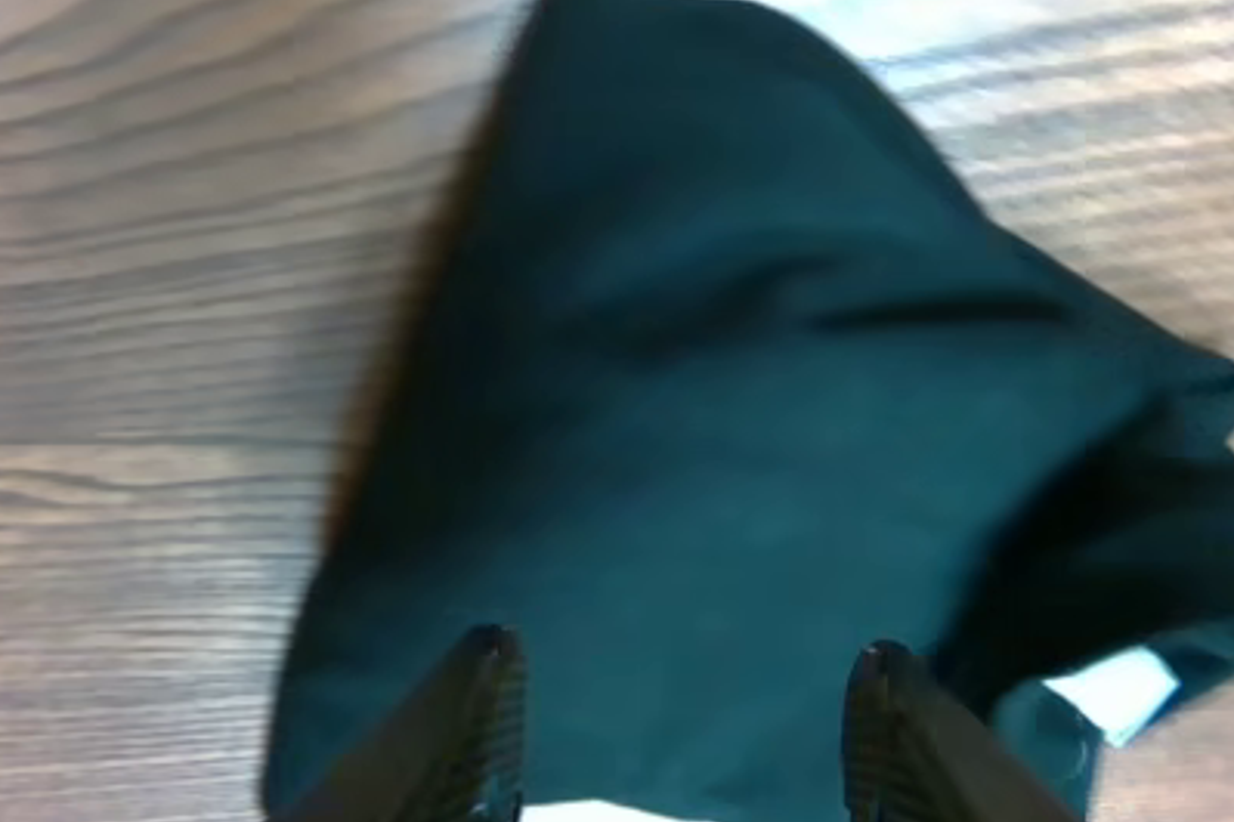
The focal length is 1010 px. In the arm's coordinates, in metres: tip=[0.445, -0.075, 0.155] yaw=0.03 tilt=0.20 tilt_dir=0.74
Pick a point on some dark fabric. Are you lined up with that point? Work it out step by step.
Dark fabric: pixel (790, 431)
Where the gripper would land: (594, 266)
Gap right in the picture ≈ 0.047 m
Gap up in the picture ≈ -0.040 m
Picture right, in the arm's axes = (cos(yaw), sin(yaw)) = (cos(0.03), sin(0.03)) = (1.000, 0.030)
Picture up, in the arm's axes = (-sin(yaw), cos(yaw)) = (-0.030, 1.000)
Move = gap right * picture right + gap up * picture up = 0.047 * (1.000, 0.030) + (-0.040) * (-0.030, 1.000) = (0.048, -0.039) m
Target = tip + move = (0.445, -0.075) + (0.048, -0.039) = (0.493, -0.114) m
Distance to move = sqrt(0.048^2 + (-0.039)^2) = 0.062 m
Lined up (within 0.02 m)? 0.062 >= 0.02, so no
